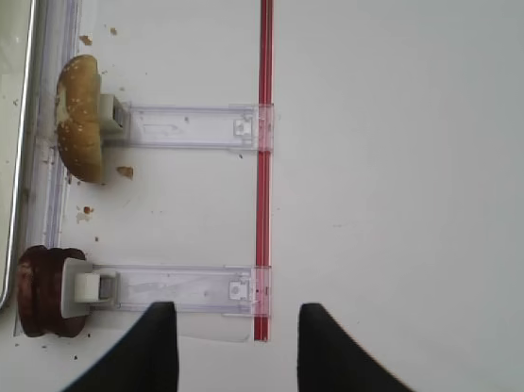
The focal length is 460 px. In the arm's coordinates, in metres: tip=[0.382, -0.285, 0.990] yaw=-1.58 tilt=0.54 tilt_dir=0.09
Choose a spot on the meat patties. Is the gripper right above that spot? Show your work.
Meat patties: at (42, 292)
Spot straight below the gripper: (252, 303)
Error right in the image ≈ -0.134 m
Error up in the image ≈ 0.009 m
Image right, in the arm's axes = (cos(yaw), sin(yaw)) = (cos(-1.58), sin(-1.58)) = (-0.009, -1.000)
Image up, in the arm's axes = (-sin(yaw), cos(yaw)) = (1.000, -0.009)
Move = error right × image right + error up × image up = -0.134 × (-0.009, -1.000) + 0.009 × (1.000, -0.009) = (0.010, 0.134) m
Target = tip + move = (0.382, -0.285) + (0.010, 0.134) = (0.392, -0.151) m
Length of the move = √(0.010² + 0.134²) = 0.134 m
Lined up (within 0.02 m)? 0.134 ≥ 0.02, so no
